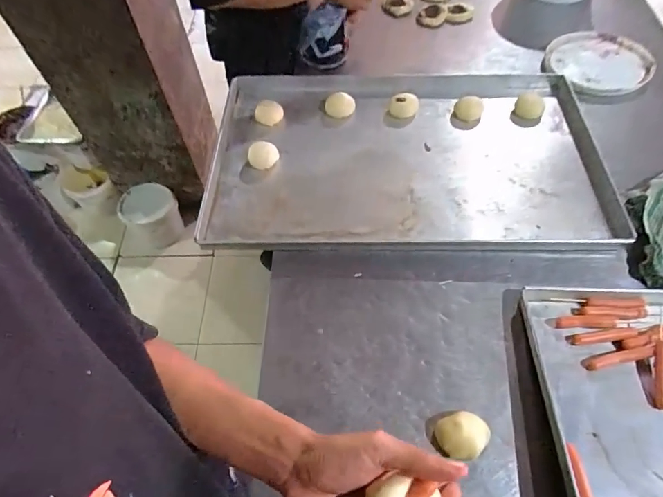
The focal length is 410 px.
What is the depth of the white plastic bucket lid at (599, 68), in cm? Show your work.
Edge pixels: (543, 56), (654, 73)
Physical size ≈ 25.1 cm
Size in the image = √((654 - 543)² + (73 - 56)²) = 112 px
Depth = focal length × physical size / size in the image = 410 × 25.1 / 112 = 91.9 cm
